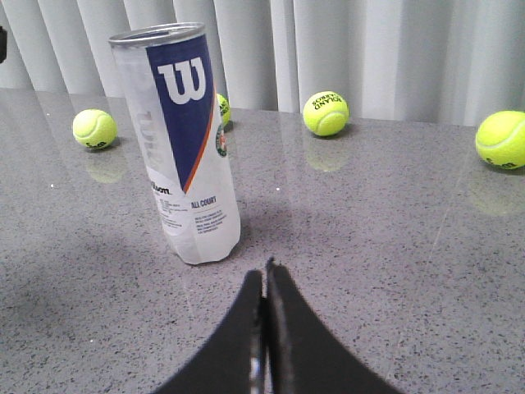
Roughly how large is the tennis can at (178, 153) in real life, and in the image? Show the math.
Actual size ~ 20.9 cm
Edge pixels: (155, 27), (199, 262)
Size in the image = sqrt((199 - 155)**2 + (262 - 27)**2) = 239 px
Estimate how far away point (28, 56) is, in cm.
105.4
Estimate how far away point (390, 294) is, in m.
0.328
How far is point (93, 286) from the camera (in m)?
0.379
